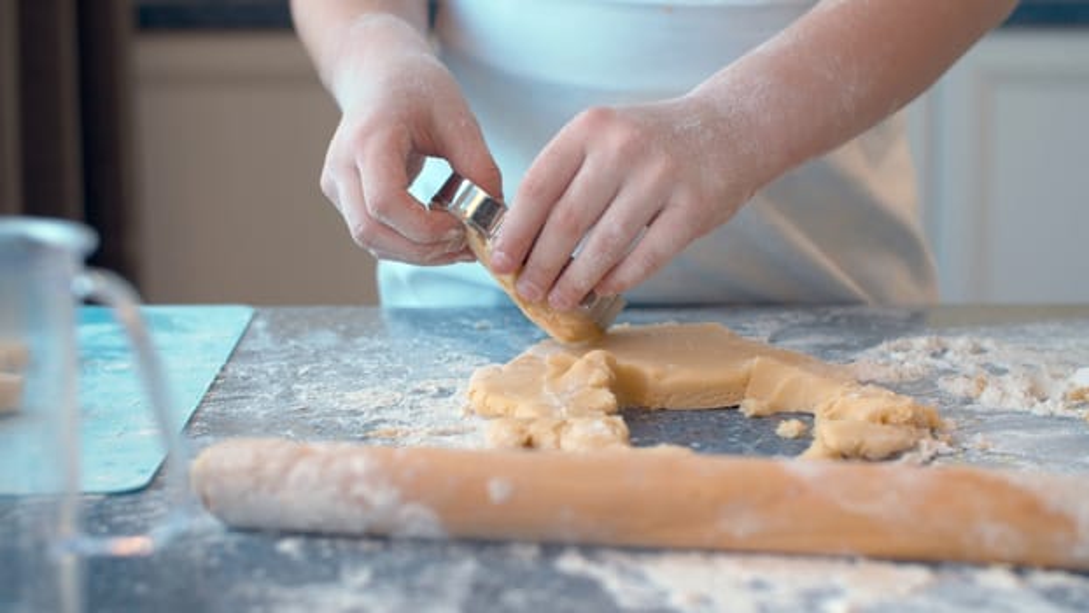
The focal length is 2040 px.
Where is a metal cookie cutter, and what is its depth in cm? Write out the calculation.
Position in the image: (489, 226)
Edges: (443, 184), (615, 317)
Apparent size = sqrt((615 - 443)^2 + (317 - 184)^2) = 217 px
Actual size ≈ 11.7 cm
Distance from the camera = focal length * actual size / apparent size = 2040 * 11.7 / 217 = 110.0 cm
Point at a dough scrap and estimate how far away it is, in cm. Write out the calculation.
Position in the image: (687, 380)
Edges: (470, 380), (935, 412)
Apparent size = sqrt((935 - 470)^2 + (412 - 380)^2) = 466 px
Actual size ≈ 24.5 cm
Distance from the camera = focal length * actual size / apparent size = 2040 * 24.5 / 466 = 107.3 cm
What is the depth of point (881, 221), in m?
1.367
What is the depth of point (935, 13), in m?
1.175
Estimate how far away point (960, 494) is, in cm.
89.7
